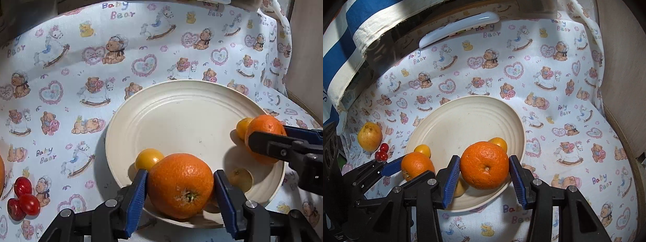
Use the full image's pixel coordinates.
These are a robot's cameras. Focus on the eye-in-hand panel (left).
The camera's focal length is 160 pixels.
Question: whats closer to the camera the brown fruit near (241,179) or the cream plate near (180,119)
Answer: the brown fruit

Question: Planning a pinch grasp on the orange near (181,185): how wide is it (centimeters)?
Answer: 4.3 cm

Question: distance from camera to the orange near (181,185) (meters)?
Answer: 0.093 m

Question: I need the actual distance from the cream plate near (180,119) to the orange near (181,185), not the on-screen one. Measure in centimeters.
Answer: 11.5 cm

